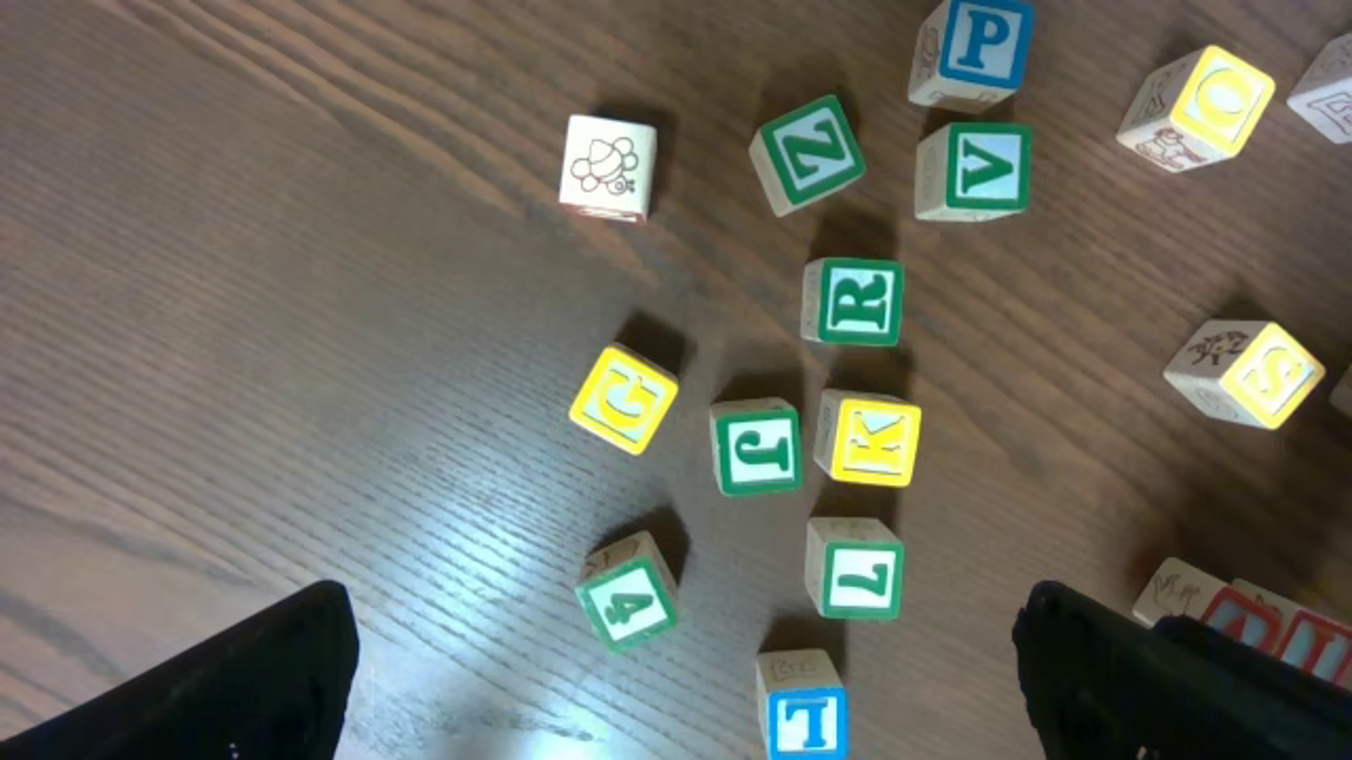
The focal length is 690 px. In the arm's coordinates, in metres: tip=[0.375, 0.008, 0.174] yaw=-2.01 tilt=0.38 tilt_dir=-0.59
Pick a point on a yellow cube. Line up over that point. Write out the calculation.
Yellow cube: at (626, 393)
Spot straight below the gripper: (653, 440)
Error right in the image ≈ -0.009 m
Error up in the image ≈ 0.017 m
Image right, in the arm's axes = (cos(yaw), sin(yaw)) = (cos(-2.01), sin(-2.01)) = (-0.425, -0.905)
Image up, in the arm's axes = (-sin(yaw), cos(yaw)) = (0.905, -0.425)
Move = error right · image right + error up · image up = -0.009 · (-0.425, -0.905) + 0.017 · (0.905, -0.425) = (0.019, 0.001) m
New position = tip + move = (0.375, 0.008) + (0.019, 0.001) = (0.394, 0.009) m
Distance to move = √(0.019² + 0.001²) = 0.019 m
Already lined up (within 0.02 m)? 0.019 < 0.02, so yes
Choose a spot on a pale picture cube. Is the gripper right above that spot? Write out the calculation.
Pale picture cube: at (1241, 370)
Spot straight below the gripper: (653, 440)
Error right in the image ≈ 0.216 m
Error up in the image ≈ 0.026 m
Image right, in the arm's axes = (cos(yaw), sin(yaw)) = (cos(-2.01), sin(-2.01)) = (-0.425, -0.905)
Image up, in the arm's axes = (-sin(yaw), cos(yaw)) = (0.905, -0.425)
Move = error right · image right + error up · image up = 0.216 · (-0.425, -0.905) + 0.026 · (0.905, -0.425) = (-0.068, -0.207) m
New position = tip + move = (0.375, 0.008) + (-0.068, -0.207) = (0.307, -0.199) m
Distance to move = √((-0.068)² + (-0.207)²) = 0.218 m
Lined up (within 0.02 m)? 0.218 ≥ 0.02, so no
